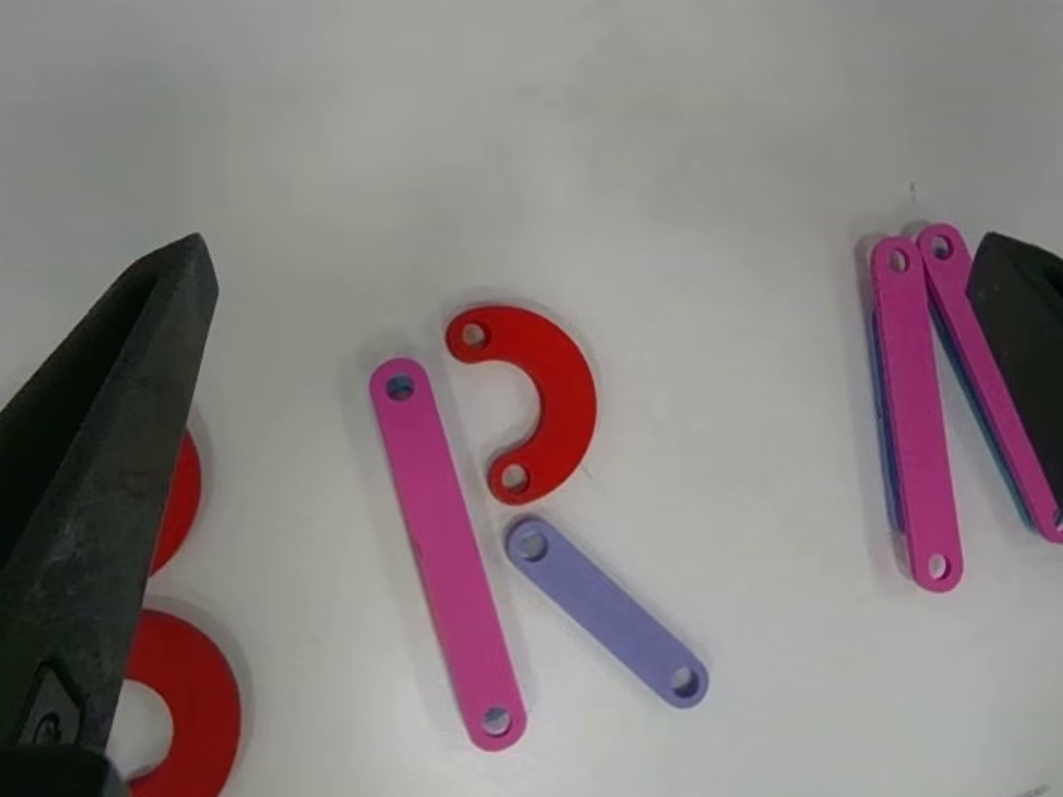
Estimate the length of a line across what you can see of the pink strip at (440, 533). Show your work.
True size ≈ 13.1 cm
Edge pixels: (391, 359), (502, 748)
Size in the image = √((502 - 391)² + (748 - 359)²) = 405 px
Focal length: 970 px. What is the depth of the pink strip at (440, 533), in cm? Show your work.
Depth = focal length · true size / size in the image = 970 · 13.1 / 405 = 31.4 cm
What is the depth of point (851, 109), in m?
0.378
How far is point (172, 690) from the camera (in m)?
0.299
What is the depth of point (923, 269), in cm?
36.2
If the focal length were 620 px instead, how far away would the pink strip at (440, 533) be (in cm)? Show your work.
Depth = focal length · true size / size in the image = 620 · 13.1 / 405 = 20.1 cm
